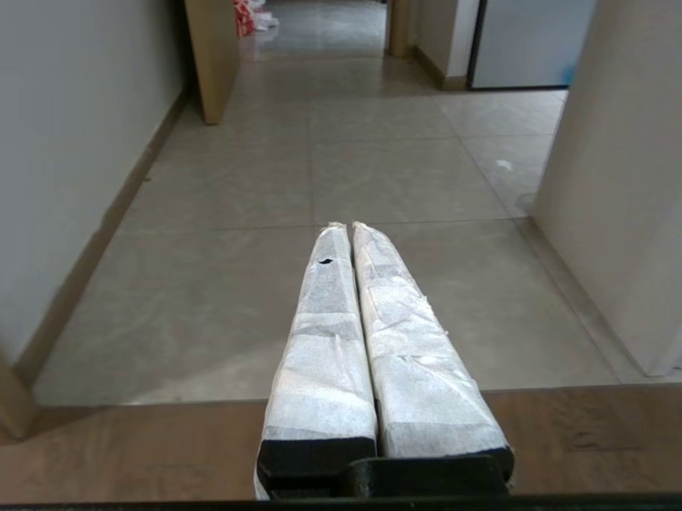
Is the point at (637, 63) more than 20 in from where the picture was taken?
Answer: yes
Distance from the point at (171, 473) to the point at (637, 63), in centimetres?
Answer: approx. 120.6 cm
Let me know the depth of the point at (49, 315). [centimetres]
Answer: approx. 100.7 cm
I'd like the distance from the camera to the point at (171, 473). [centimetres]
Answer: approx. 79.1 cm
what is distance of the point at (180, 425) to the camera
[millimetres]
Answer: approx. 862 mm
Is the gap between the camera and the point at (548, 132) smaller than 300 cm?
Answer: yes
